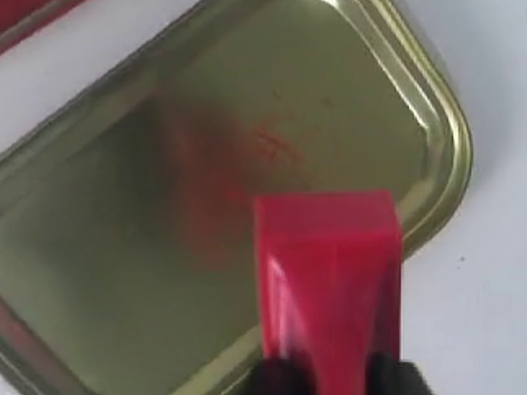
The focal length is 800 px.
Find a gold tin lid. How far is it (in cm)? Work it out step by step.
Pixel: (94, 253)
Endpoints: (3, 374), (411, 32)
Size in the image = √((411 − 3)² + (374 − 32)²) = 532 px
Actual size ≈ 13.5 cm
Depth = focal length × actual size ÷ size in the image = 800 × 13.5 ÷ 532 = 20.3 cm
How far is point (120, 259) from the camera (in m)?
0.209
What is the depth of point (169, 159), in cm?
20.8
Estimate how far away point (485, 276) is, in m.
0.238
